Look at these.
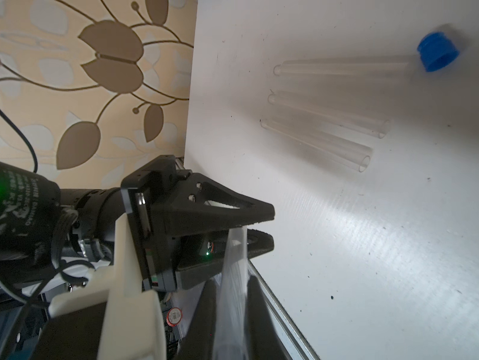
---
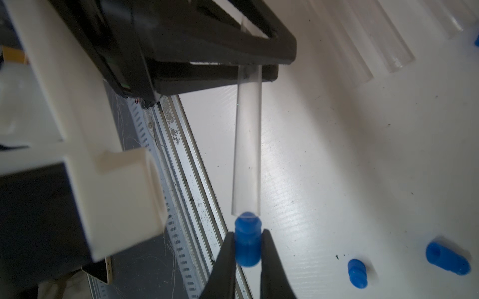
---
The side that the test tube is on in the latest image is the right.
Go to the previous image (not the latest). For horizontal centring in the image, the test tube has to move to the left.
